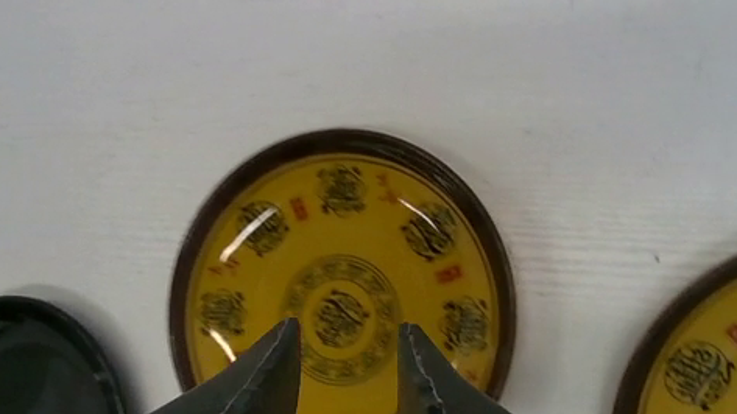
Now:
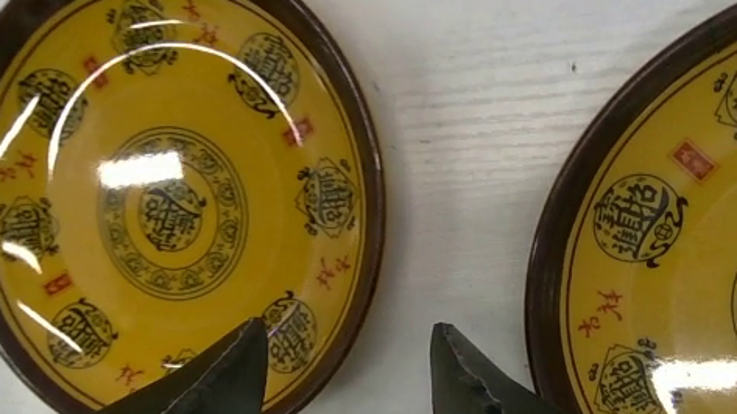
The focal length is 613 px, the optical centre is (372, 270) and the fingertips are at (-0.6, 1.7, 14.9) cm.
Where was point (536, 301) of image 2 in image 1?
out of view
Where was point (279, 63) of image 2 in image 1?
[442, 224]
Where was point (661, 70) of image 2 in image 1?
[721, 273]
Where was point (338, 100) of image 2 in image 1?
[485, 257]
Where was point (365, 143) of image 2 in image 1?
[504, 291]
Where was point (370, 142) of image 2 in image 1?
[508, 290]
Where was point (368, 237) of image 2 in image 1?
[497, 359]
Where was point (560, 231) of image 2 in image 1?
[640, 375]
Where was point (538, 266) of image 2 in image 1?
[622, 400]
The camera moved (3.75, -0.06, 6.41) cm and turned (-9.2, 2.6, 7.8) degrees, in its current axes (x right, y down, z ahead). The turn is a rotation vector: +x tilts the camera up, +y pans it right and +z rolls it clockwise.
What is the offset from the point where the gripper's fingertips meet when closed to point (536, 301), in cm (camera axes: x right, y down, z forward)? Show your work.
Match in image 1: out of view, so can't triangulate
Depth by eye ≈ 15.4 cm
Right of the camera = (x - centre x) * depth / focal length = (536 - 372) * 15.4 / 613 = 4.1 cm
Down from the camera = (y - centre y) * depth / focal length = (301 - 270) * 15.4 / 613 = 0.8 cm
Offset = (right, down, depth) - fingertips = (4.1, 0.8, 15.4) - (-0.6, 1.7, 14.9) = (4.7, -0.9, 0.5) cm
Would the fingertips close on that exact spot? maybe
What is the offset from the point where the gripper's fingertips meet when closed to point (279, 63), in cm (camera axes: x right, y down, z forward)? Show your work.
Match in image 1: (442, 224)
Lens distortion: small
Without the rotation = (442, 224) rotated by (9.2, -2.6, -7.8) degrees = (402, 116)
Shift in x = 402 - 279 = 123 px
Pixels from centre = 402 - 372 = 30 px
Depth = (focal length * move right - pixels from centre * move ahead) / shift = (613 * 3.75 - 30 * 6.41) / 123 = (2298.75 - 192.3) / 123 = 2106.45 / 123 = 17.1 cm
Right of the camera = (x - centre x) * depth / focal length = (279 - 372) * 17.1 / 613 = -2.6 cm
Down from the camera = (y - centre y) * depth / focal length = (63 - 270) * 17.1 / 613 = -5.8 cm
Offset = (right, down, depth) - fingertips = (-2.6, -5.8, 17.1) - (-0.6, 1.7, 14.9) = (-2.0, -7.5, 2.2) cm
Would the fingertips close on that exact spot? no
